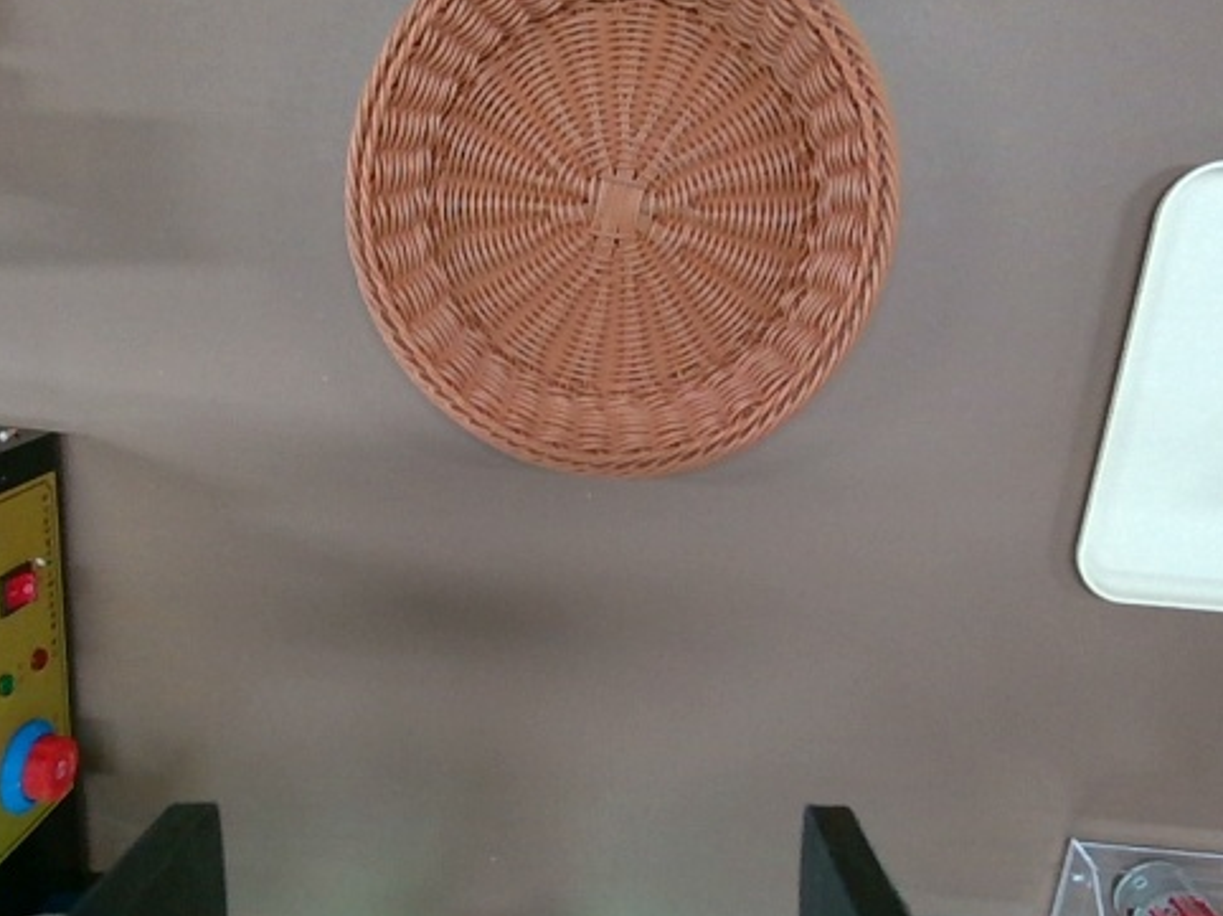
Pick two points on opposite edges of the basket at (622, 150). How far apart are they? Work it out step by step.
True size ≈ 28.9 cm
Edges: (348, 189), (896, 189)
Apparent size = 896 - 348 = 548 px
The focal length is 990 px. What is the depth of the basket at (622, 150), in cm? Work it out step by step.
Distance from the camera = focal length × true size / apparent size = 990 × 28.9 / 548 = 52.2 cm
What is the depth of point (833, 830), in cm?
13.6
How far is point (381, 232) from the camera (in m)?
0.55
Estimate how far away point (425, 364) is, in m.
0.56
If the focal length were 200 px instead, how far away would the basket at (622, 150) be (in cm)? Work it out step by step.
Distance from the camera = focal length × true size / apparent size = 200 × 28.9 / 548 = 10.5 cm
